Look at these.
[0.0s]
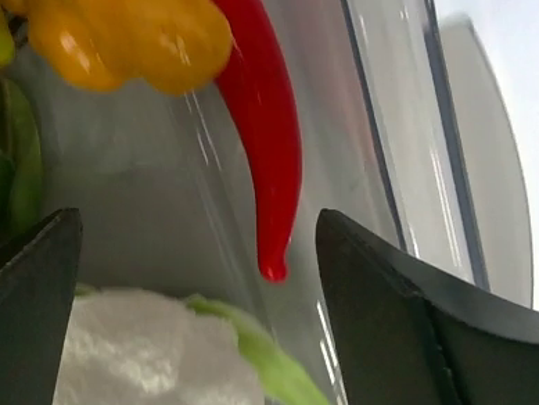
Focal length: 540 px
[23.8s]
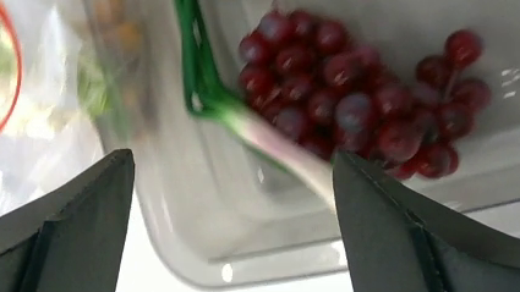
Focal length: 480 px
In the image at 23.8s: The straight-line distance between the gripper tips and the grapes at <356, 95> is 5 inches.
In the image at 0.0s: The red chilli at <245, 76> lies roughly 2 inches from the fingertips.
